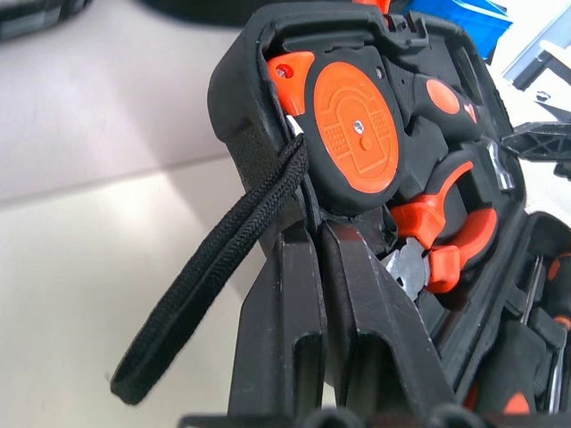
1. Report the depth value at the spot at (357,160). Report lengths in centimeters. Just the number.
11.4
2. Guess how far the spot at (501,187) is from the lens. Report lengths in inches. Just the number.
8.1
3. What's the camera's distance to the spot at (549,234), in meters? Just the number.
0.223
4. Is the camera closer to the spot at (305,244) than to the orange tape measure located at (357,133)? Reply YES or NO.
YES
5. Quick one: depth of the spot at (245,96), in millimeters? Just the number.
97
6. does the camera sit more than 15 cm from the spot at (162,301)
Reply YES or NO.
NO
